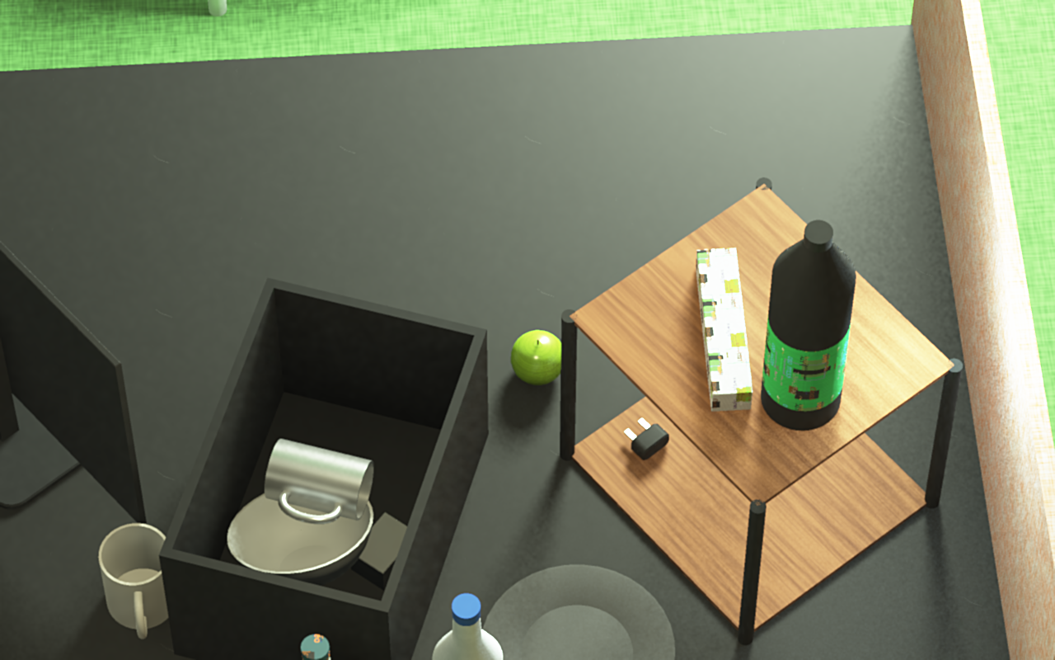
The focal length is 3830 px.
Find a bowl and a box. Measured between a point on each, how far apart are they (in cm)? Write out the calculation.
Bowl: at (297, 542), depth ≈ 438.8 cm
Box: at (381, 551), depth ≈ 435.7 cm
Gap in the image plane ≈ 9.8 cm
Depth gap = 438.8 - 435.7 = 3.1 cm
Straight-line distance = sqrt(gap in the image plane^2 + depth gap^2) = sqrt(9.8^2 + 3.1^2) = 10.3 cm
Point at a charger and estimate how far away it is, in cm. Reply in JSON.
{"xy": [648, 440], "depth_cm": 445.6}
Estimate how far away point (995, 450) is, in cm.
435.5
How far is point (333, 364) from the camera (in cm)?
444.4
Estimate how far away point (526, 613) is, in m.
4.351
